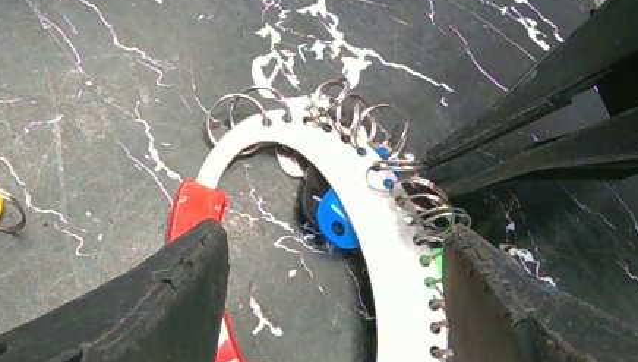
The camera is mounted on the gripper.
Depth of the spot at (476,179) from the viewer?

22.7 cm

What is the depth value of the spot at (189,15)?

25.7 cm

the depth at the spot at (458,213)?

24.8 cm

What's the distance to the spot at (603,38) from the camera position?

19.0 cm

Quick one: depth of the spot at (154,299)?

9.6 cm

